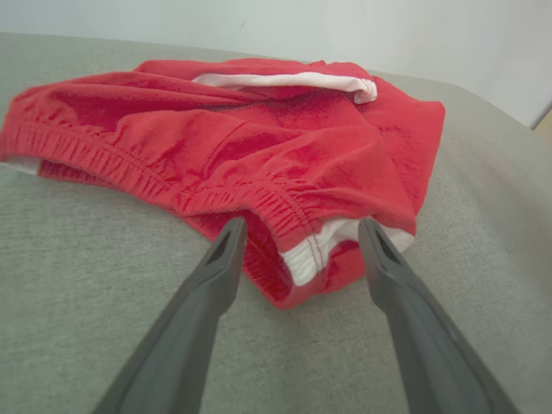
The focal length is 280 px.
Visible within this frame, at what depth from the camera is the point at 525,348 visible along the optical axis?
162 mm

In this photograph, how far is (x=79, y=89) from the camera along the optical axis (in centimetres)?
15.5

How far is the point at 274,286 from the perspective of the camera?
0.145m

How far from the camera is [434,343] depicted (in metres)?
0.059

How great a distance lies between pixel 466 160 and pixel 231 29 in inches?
19.01

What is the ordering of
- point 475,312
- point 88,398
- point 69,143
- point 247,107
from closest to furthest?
point 88,398 → point 69,143 → point 475,312 → point 247,107

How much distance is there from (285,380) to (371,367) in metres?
0.045

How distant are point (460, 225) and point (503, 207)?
2.81 inches

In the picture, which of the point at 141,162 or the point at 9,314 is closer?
the point at 9,314

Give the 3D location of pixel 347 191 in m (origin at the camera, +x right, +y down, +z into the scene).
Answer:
(0.035, -0.008, 0.135)

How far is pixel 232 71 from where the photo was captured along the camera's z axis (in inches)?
8.30

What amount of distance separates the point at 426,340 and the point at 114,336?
12.5cm

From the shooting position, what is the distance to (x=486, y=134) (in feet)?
1.180

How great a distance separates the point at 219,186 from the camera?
15.9 centimetres

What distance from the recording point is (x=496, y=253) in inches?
8.07

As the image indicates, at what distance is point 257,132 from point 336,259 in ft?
0.312

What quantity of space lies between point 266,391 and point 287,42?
24.95 inches

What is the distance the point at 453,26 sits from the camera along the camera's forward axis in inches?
26.75

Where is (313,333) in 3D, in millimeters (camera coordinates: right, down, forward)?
(19, 64, 143)

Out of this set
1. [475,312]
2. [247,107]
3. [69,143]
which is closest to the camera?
[69,143]

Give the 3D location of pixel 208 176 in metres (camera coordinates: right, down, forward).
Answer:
(-0.039, -0.018, 0.166)

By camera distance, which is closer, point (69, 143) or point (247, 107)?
point (69, 143)

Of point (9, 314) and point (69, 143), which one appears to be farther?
point (69, 143)
